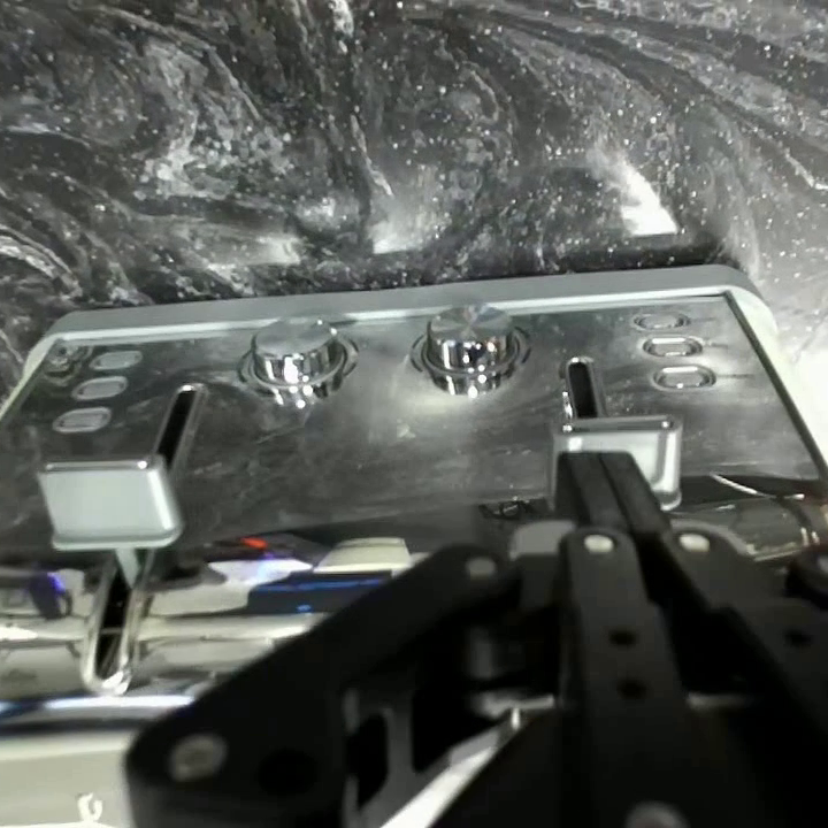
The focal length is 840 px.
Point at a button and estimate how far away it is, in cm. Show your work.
Pixel: (83, 421)
Endpoints: (53, 423), (110, 418)
Size in pixels = √((110 − 53)² + (423 − 418)²) = 57 px
Real size ≈ 1.8 cm
Depth = focal length × real size ÷ size in pixels = 840 × 1.8 ÷ 57 = 26.5 cm
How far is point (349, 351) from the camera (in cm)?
28.3
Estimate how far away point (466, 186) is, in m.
0.30
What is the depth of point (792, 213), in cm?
31.0
